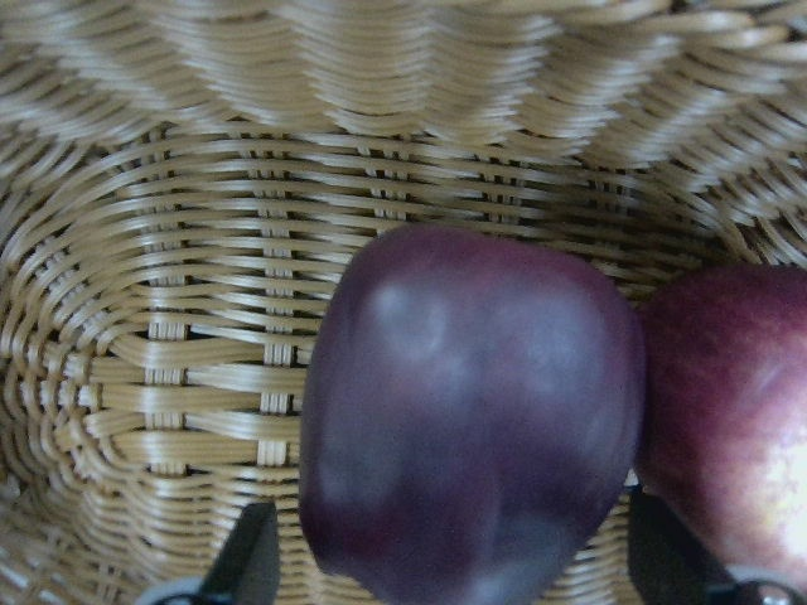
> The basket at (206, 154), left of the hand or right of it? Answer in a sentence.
For the basket at (206, 154), it's left.
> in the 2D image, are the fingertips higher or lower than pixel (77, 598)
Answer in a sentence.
In the 2D image, the fingertips appear higher than pixel (77, 598).
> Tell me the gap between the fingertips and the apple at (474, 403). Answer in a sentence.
The fingertips are 5.8 centimeters from the apple at (474, 403).
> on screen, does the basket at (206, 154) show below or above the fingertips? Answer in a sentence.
The basket at (206, 154) appears above the fingertips in the photo.
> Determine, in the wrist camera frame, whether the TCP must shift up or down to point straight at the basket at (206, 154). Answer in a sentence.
Nudge it up.
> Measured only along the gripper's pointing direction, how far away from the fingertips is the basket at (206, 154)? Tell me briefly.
1.5 centimeters in the pointing direction.
